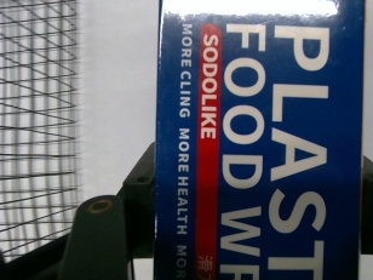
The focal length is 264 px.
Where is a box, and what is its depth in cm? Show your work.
Location: (260, 141)
Edge pixels: (158, 133), (361, 137)
Size in the image = sqrt((361 - 158)^2 + (137 - 133)^2) = 203 px
Real size ≈ 4.4 cm
Distance from the camera = focal length * real size / size in the image = 264 * 4.4 / 203 = 5.7 cm
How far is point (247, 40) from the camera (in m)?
0.057
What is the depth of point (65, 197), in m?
0.213
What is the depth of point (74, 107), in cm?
21.7
